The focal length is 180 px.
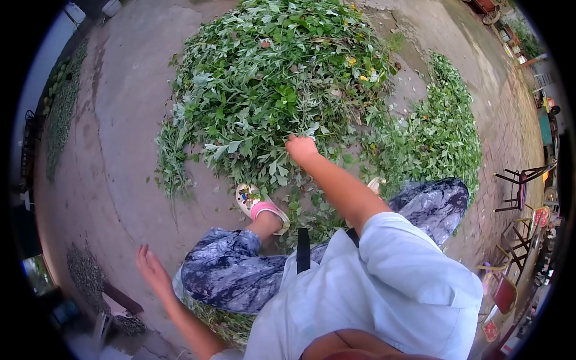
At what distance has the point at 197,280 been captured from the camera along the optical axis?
0.29 m

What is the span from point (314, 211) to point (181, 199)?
0.59 meters

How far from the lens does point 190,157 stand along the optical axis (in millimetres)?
741

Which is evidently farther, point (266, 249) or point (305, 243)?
point (266, 249)

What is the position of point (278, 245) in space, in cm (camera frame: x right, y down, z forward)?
(-5.5, 29.6, 74.6)

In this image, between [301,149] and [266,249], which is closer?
[301,149]

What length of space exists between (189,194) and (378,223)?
0.74 meters

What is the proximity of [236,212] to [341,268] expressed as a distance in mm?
599

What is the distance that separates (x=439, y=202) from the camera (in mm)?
337

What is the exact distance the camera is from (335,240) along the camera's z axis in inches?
14.54

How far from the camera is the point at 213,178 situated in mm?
741

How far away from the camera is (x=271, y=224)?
0.65 m

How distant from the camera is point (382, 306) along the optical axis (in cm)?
14.0

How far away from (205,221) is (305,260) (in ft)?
1.84

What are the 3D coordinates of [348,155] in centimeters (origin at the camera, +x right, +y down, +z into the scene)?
(24.1, -8.5, 75.0)

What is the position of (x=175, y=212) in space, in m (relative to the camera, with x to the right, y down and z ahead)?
(-0.548, 0.172, 0.733)

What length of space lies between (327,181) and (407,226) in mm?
200

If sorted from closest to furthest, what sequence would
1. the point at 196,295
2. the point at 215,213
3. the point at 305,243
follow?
the point at 196,295 → the point at 305,243 → the point at 215,213

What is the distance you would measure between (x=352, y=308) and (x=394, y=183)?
2.075ft

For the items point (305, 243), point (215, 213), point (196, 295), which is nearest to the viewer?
point (196, 295)

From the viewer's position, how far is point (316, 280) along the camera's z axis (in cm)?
23.4

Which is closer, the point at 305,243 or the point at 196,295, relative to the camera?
the point at 196,295

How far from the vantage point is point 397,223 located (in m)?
0.24
